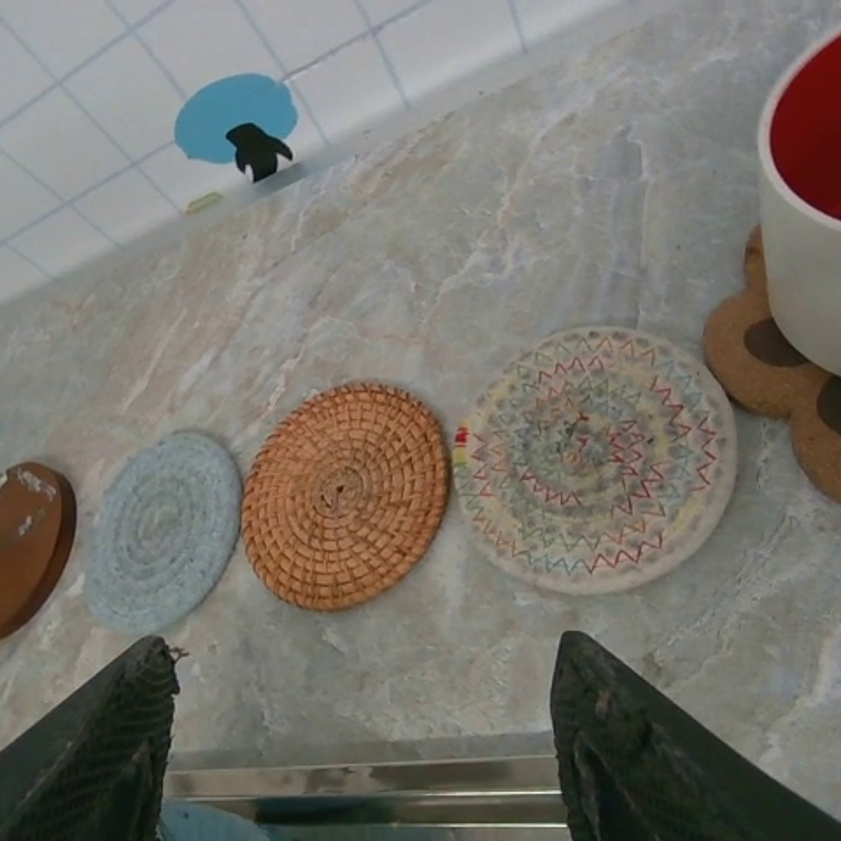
Query: If this image were displayed mirrored, would the part of the cork coaster seen at 817,393 show up on the right or left half?
Result: left
Query: If the camera pans left, does the cork coaster seen at 817,393 leave the frame earlier or later than whatever is at the centre right now?
Result: earlier
